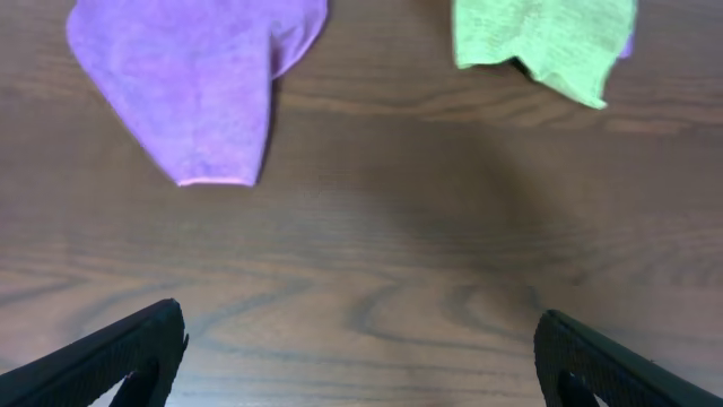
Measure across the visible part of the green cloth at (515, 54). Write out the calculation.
Actual span ≈ 20.0 cm
Edges: (455, 54), (618, 54)
Apparent span = 618 - 455 = 163 px
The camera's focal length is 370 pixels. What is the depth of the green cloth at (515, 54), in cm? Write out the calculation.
Depth = focal length × actual span / apparent span = 370 × 20.0 / 163 = 45.4 cm
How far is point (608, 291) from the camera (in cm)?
36.0
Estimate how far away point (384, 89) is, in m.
0.418
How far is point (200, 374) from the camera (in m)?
0.302
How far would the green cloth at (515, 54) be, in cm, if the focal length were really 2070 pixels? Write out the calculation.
Depth = focal length × actual span / apparent span = 2070 × 20.0 / 163 = 254.0 cm
